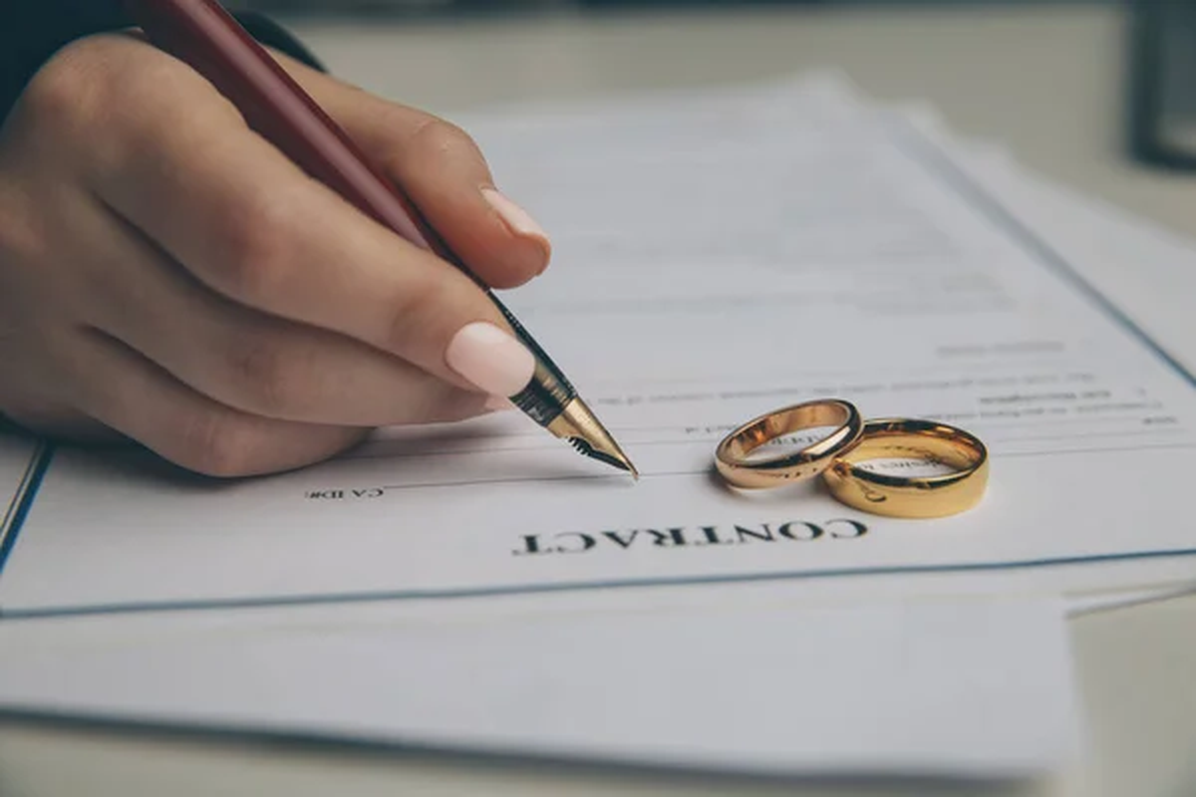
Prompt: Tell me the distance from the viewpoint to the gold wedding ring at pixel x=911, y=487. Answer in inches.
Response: Approximately 10.0 inches.

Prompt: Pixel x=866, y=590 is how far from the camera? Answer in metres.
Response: The depth is 0.242 metres.

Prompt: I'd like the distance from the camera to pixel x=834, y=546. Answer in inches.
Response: 9.9 inches.

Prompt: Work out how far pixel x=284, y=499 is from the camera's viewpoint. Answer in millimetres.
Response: Depth: 266 millimetres.

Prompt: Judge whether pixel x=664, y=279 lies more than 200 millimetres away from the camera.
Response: yes

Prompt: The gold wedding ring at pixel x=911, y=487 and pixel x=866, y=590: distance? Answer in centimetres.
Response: Close to 1.9 centimetres.

